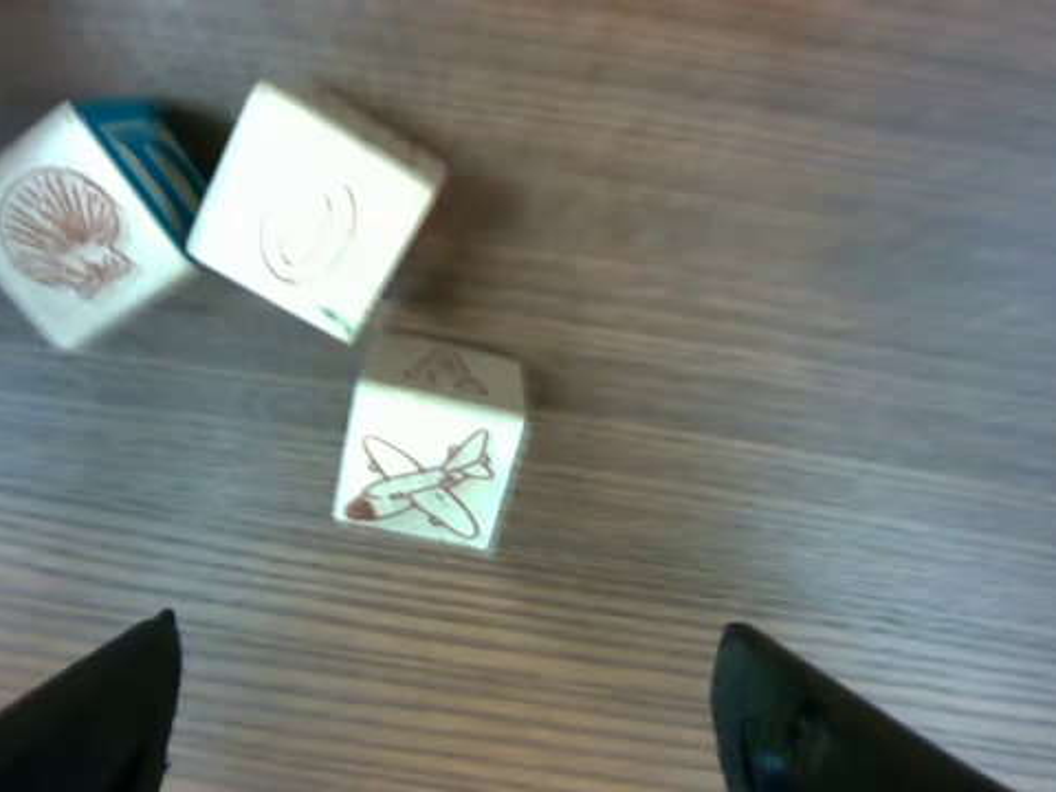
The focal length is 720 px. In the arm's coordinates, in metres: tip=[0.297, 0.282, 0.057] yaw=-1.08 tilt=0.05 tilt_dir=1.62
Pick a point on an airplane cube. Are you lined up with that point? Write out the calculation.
Airplane cube: pixel (436, 430)
Going straight down, the gripper lands at: (456, 506)
Offset right in the image ≈ -0.003 m
Offset up in the image ≈ 0.015 m
Image right, in the arm's axes = (cos(yaw), sin(yaw)) = (cos(-1.08), sin(-1.08)) = (0.471, -0.882)
Image up, in the arm's axes = (-sin(yaw), cos(yaw)) = (0.882, 0.471)
Move = offset right × image right + offset up × image up = -0.003 × (0.471, -0.882) + 0.015 × (0.882, 0.471) = (0.012, 0.010) m
Target = tip + move = (0.297, 0.282) + (0.012, 0.010) = (0.309, 0.292) m
Length of the move = √(0.012² + 0.010²) = 0.016 m
Lined up (within 0.02 m)? 0.016 < 0.02, so yes
